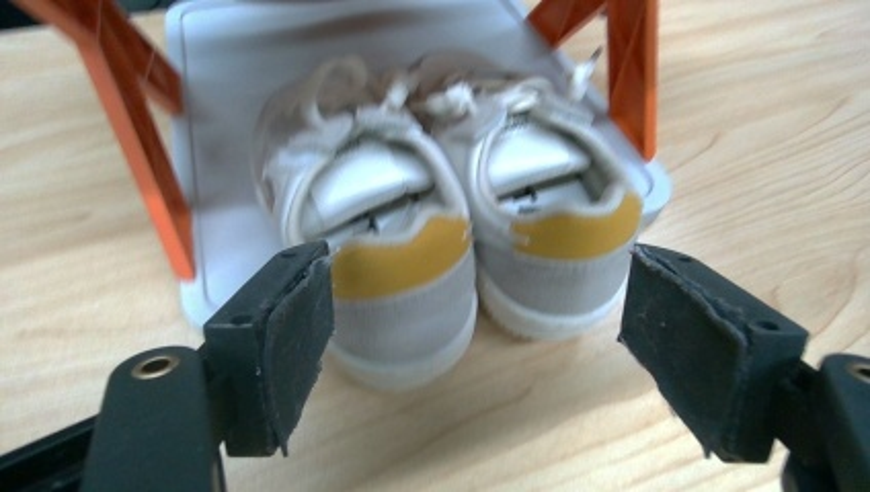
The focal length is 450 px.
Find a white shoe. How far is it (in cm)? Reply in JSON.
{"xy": [358, 185], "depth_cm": 15.6}
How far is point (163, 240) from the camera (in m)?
0.18
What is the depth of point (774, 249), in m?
0.23
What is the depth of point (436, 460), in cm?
16.6
